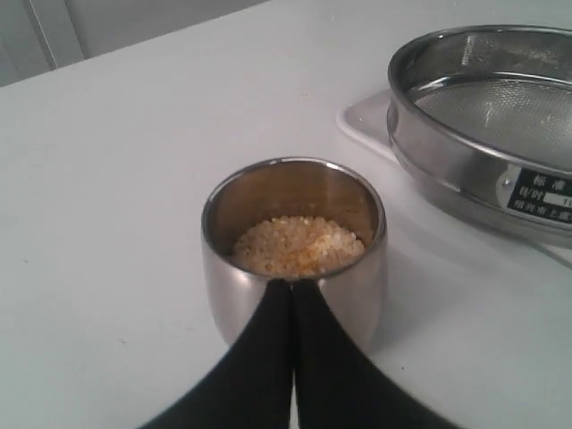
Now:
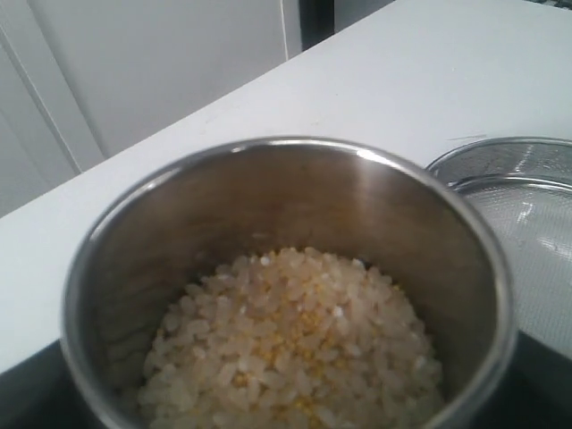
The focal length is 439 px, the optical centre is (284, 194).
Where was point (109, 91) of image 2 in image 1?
[118, 41]
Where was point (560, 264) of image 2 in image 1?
[552, 141]
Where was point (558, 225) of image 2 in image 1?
[552, 111]
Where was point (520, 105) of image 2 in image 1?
hidden
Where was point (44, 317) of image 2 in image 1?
[18, 163]
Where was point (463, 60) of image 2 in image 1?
out of view
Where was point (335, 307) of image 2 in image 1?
moved
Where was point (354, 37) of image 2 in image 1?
out of view
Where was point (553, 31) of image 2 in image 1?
out of view
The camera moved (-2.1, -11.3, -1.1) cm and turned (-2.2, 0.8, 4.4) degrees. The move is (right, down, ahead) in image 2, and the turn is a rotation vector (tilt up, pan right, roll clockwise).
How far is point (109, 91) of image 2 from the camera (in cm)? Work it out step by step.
In image 1: (118, 41)
Lens distortion: small
Corrected for the turn = (118, 41) rotated by (2.2, -0.8, -4.4) degrees = (96, 35)
Parallax in y = 35 − 91 = -56 px
Pixels from centre = 35 − 194 = -159 px
Depth = (focal length × move down − pixels from centre × move ahead) / parallax = (439 × (-11.3) − (-159) × (-1.1)) / (-56) = (-4960.7 − 174.9) / (-56) = -5135.6 / (-56) = 91.7 cm
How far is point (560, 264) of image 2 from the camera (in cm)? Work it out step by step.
In image 1: (552, 141)
Lens distortion: small
Corrected for the turn = (552, 141) rotated by (2.2, -0.8, -4.4) degrees = (540, 104)
Parallax in y = 104 − 264 = -160 px
Pixels from centre = 104 − 194 = -90 px
Depth = (focal length × move down − pixels from centre × move ahead) / parallax = (439 × (-11.3) − (-90) × (-1.1)) / (-160) = (-4960.7 − 99) / (-160) = -5059.7 / (-160) = 31.6 cm
